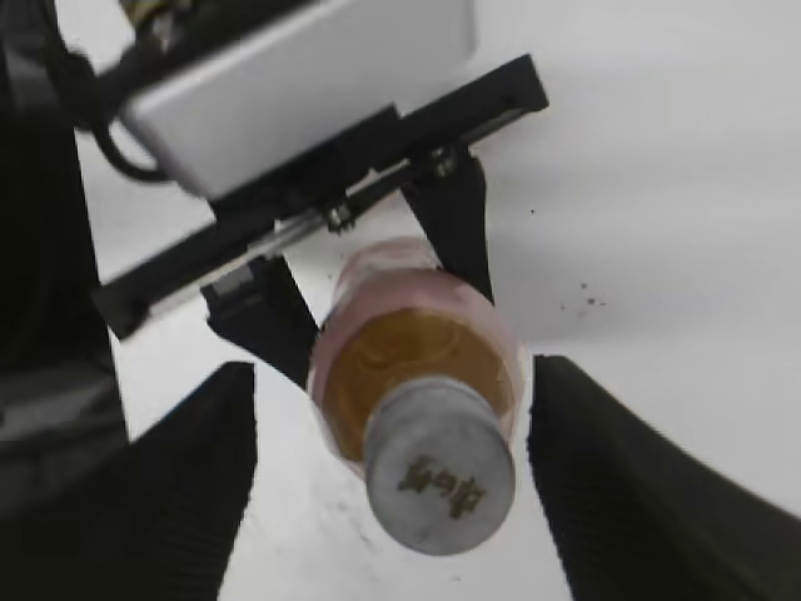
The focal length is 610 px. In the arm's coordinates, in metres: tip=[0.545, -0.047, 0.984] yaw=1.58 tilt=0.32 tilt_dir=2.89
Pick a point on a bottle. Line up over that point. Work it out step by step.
Bottle: at (418, 344)
Where the gripper would land: (397, 406)
Offset right in the image ≈ 0.007 m
Offset up in the image ≈ 0.007 m
Image right, in the arm's axes = (cos(yaw), sin(yaw)) = (cos(1.58), sin(1.58)) = (-0.009, 1.000)
Image up, in the arm's axes = (-sin(yaw), cos(yaw)) = (-1.000, -0.009)
Move = offset right × image right + offset up × image up = 0.007 × (-0.009, 1.000) + 0.007 × (-1.000, -0.009) = (-0.007, 0.007) m
New position = tip + move = (0.545, -0.047) + (-0.007, 0.007) = (0.538, -0.040) m
Length of the move = √((-0.007)² + 0.007²) = 0.010 m
Lined up before the move (within 0.02 m)? 0.010 < 0.02, so yes
